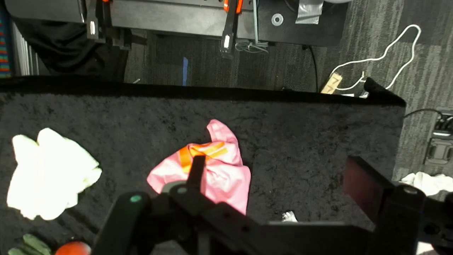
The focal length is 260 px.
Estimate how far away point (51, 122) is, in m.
0.549
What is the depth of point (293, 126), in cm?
52.0
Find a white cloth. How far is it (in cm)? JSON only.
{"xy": [57, 171], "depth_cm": 53.8}
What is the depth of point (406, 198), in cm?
10.8
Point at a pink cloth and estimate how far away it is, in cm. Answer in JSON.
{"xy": [225, 180], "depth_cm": 49.4}
